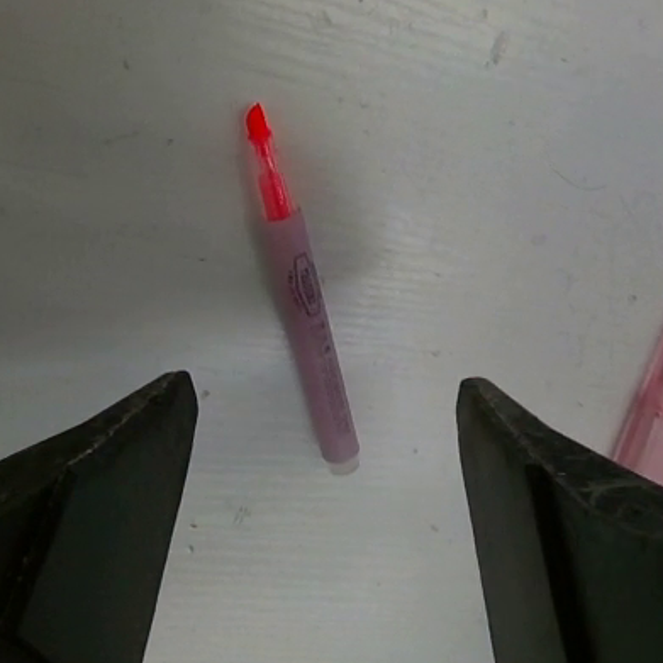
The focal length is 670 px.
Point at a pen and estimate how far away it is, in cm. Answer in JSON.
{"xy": [289, 258], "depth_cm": 17.0}
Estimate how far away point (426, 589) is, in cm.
23.8
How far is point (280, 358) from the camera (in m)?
0.185
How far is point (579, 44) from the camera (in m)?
0.168
